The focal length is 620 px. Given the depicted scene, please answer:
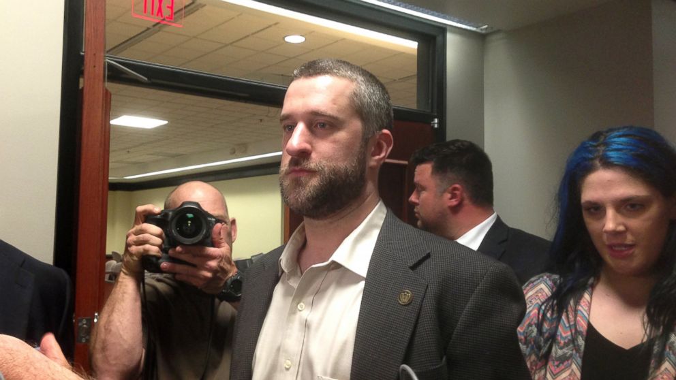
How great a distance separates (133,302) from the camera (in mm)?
1310

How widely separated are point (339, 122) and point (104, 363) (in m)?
0.72

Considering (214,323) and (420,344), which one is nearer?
(420,344)

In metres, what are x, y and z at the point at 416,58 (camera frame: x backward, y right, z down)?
(-3.24, 0.41, -0.69)

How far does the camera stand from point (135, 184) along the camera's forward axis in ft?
50.6

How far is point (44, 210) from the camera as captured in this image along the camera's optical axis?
2.05 meters

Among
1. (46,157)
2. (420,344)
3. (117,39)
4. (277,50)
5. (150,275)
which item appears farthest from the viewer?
(277,50)

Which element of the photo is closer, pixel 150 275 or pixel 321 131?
pixel 321 131

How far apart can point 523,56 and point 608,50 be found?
472mm

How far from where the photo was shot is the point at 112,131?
356 inches

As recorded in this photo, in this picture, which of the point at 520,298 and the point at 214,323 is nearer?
the point at 520,298

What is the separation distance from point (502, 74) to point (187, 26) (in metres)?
1.65

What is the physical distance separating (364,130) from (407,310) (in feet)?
1.13

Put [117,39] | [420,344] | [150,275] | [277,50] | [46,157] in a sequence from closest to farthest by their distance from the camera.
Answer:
1. [420,344]
2. [150,275]
3. [46,157]
4. [117,39]
5. [277,50]

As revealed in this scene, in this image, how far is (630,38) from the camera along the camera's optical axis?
2.64 m

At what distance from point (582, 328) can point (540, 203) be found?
1.88 m

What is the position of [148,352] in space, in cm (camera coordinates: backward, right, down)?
(-135, -42, 36)

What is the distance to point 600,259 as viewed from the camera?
131 centimetres

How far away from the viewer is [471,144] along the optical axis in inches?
101

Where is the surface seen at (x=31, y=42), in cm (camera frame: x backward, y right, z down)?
(-206, -103, -49)

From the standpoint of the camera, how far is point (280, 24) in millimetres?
3195

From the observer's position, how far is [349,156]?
1.13 metres

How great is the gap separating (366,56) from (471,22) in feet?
2.67
